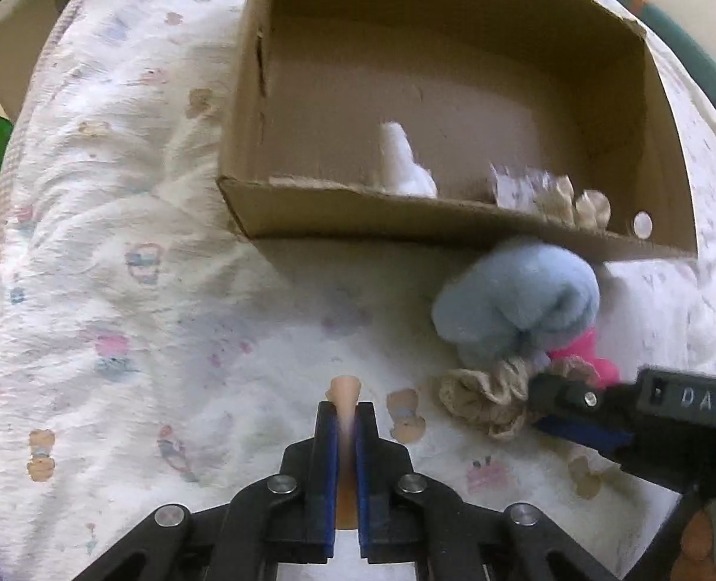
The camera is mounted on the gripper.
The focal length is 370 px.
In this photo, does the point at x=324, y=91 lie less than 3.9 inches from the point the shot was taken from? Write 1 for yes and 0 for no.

0

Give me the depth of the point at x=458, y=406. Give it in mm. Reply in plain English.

The point at x=458, y=406 has a depth from the camera of 173 millimetres.

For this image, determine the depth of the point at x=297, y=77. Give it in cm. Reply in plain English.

The point at x=297, y=77 sits 21.2 centimetres from the camera.

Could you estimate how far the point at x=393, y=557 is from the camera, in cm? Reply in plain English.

In camera coordinates, the point at x=393, y=557 has a depth of 6.1 centimetres.

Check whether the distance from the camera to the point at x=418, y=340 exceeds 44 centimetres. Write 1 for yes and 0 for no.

0

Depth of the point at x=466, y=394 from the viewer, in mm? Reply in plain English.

Looking through the camera, the point at x=466, y=394 is about 173 millimetres away.

